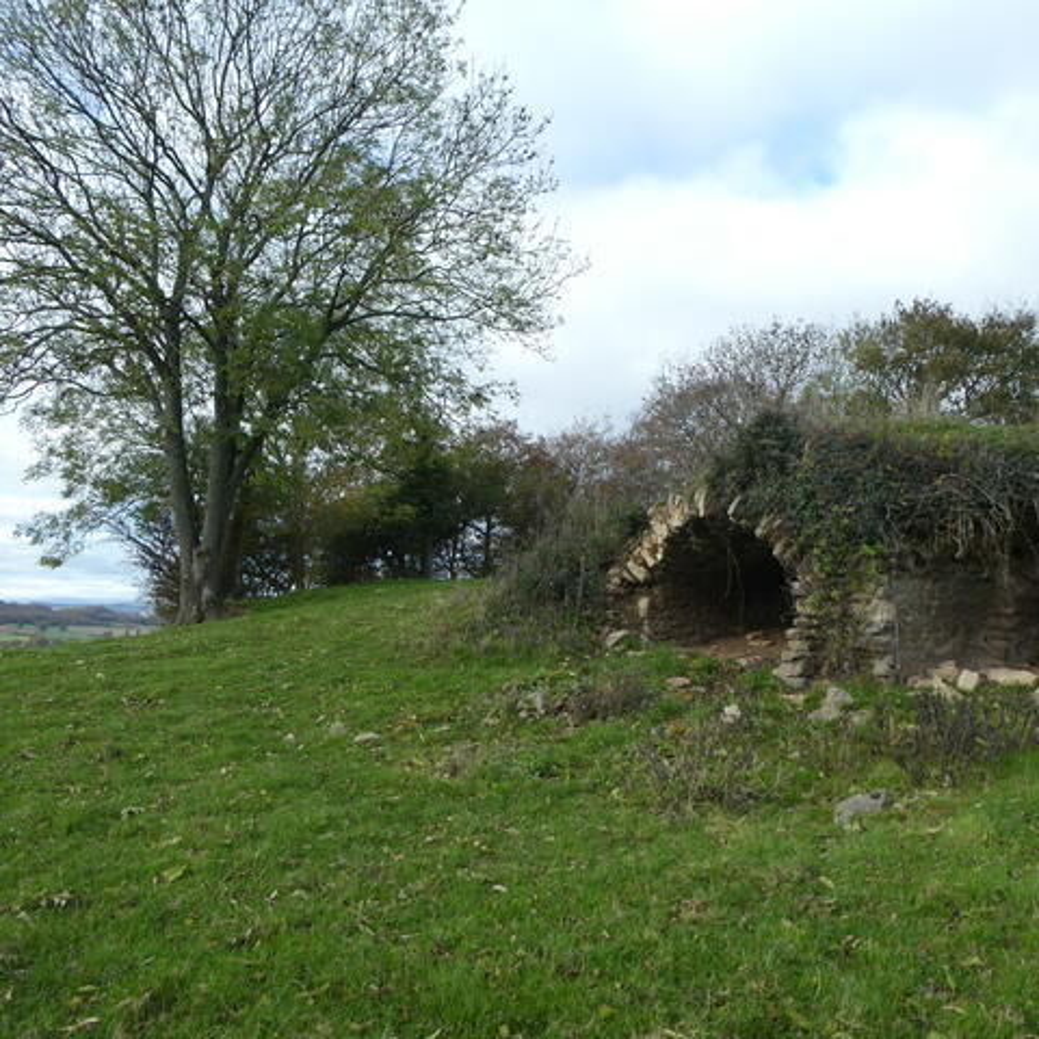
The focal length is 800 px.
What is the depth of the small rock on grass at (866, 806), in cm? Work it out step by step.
Endpoints: (832, 819), (889, 795)
True size ≈ 42.0 cm
Apparent size = √((889 - 832)² + (819 - 795)²) = 62 px
Distance from the camera = focal length × true size / apparent size = 800 × 42.0 / 62 = 541.9 cm
